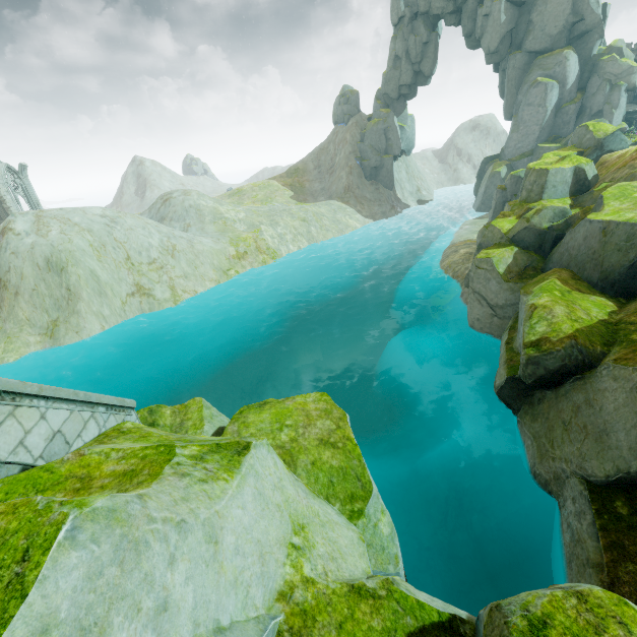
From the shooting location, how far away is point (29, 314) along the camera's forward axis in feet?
77.8

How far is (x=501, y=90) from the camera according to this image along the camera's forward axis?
147 feet

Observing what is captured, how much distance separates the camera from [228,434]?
23.6 feet

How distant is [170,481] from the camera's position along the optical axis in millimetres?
3931

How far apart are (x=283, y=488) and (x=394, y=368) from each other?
1697 cm

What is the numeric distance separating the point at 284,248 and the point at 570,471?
33.5 m

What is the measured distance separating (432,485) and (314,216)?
36.4m

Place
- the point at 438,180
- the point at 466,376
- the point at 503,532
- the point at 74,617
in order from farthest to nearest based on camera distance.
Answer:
the point at 438,180 → the point at 466,376 → the point at 503,532 → the point at 74,617

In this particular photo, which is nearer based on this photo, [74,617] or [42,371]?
[74,617]

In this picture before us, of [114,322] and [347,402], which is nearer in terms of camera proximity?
[347,402]

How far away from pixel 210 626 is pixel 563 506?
33.3 feet

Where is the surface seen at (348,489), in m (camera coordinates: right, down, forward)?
(0.61, 3.43, 6.54)

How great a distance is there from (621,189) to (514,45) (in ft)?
133

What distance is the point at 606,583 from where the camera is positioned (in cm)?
695

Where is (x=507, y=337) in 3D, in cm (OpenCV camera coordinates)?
(837, 85, 1439)

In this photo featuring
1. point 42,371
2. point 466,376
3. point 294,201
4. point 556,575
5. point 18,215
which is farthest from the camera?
point 294,201

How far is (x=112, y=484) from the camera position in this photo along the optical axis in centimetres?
399

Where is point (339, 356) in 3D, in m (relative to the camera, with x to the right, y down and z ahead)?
(2.09, 3.67, 31.80)

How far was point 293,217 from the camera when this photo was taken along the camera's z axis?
41193 mm

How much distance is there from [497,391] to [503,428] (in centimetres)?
216

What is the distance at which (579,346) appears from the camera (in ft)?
31.0

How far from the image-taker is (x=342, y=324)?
117ft
